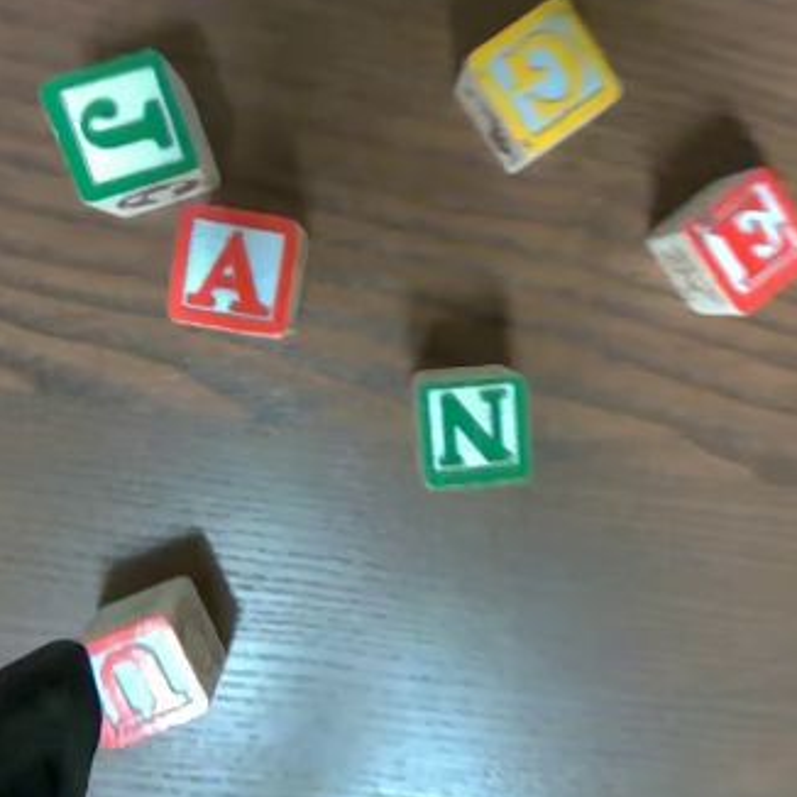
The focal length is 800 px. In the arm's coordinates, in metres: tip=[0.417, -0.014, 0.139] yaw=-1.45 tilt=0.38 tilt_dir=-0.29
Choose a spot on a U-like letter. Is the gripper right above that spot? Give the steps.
U-like letter: pixel (155, 671)
Spot straight below the gripper: (391, 463)
Offset right in the picture ~ -0.063 m
Offset up in the picture ~ -0.050 m
Picture right, in the arm's axes = (cos(yaw), sin(yaw)) = (cos(-1.45), sin(-1.45)) = (0.121, -0.993)
Picture up, in the arm's axes = (-sin(yaw), cos(yaw)) = (0.993, 0.121)
Move = offset right * picture right + offset up * picture up = -0.063 * (0.121, -0.993) + (-0.050) * (0.993, 0.121) = (-0.057, 0.057) m
Target = tip + move = (0.417, -0.014) + (-0.057, 0.057) = (0.360, 0.043) m
Distance to move = sqrt((-0.057)**2 + 0.057**2) = 0.081 m
Lined up (within 0.02 m)? 0.081 >= 0.02, so no
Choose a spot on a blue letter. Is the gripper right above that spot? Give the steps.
Blue letter: pixel (539, 81)
Spot straight below the gripper: (391, 463)
Offset right in the picture ~ 0.036 m
Offset up in the picture ~ 0.103 m
Picture right, in the arm's axes = (cos(yaw), sin(yaw)) = (cos(-1.45), sin(-1.45)) = (0.121, -0.993)
Picture up, in the arm's axes = (-sin(yaw), cos(yaw)) = (0.993, 0.121)
Move = offset right * picture right + offset up * picture up = 0.036 * (0.121, -0.993) + 0.103 * (0.993, 0.121) = (0.107, -0.023) m
Target = tip + move = (0.417, -0.014) + (0.107, -0.023) = (0.524, -0.037) m
Distance to move = sqrt(0.107**2 + (-0.023)**2) = 0.109 m
Lined up (within 0.02 m)? 0.109 >= 0.02, so no
